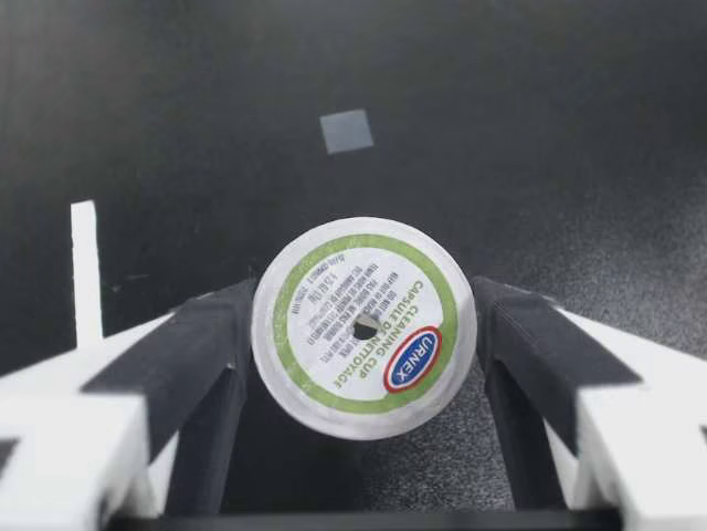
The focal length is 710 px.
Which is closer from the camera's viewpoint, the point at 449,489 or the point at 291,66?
the point at 449,489

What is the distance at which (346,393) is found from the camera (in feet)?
0.40

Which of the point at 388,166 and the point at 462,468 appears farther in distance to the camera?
the point at 388,166

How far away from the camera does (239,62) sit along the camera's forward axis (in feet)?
0.93

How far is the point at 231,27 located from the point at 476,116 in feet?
0.35

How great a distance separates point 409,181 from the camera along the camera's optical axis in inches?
10.31

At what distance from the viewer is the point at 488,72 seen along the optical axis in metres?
0.28

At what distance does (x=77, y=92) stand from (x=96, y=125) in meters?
0.02

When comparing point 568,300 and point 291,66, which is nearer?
point 568,300

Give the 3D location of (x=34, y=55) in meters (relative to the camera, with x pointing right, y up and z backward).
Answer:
(-0.138, 0.083, -0.285)

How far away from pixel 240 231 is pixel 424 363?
0.479 ft

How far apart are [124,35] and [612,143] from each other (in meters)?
0.20

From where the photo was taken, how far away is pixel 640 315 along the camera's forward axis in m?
0.24

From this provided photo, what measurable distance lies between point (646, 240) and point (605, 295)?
27 millimetres

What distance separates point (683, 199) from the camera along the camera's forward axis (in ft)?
0.85

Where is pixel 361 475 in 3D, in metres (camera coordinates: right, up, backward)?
(-0.004, -0.067, -0.221)

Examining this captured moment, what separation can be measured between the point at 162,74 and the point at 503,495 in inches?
7.98

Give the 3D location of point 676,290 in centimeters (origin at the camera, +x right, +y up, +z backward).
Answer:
(10.5, -1.0, -24.5)

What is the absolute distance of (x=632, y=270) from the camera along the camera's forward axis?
0.25m

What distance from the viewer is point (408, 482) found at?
0.722 ft

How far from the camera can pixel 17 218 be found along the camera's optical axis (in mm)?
256
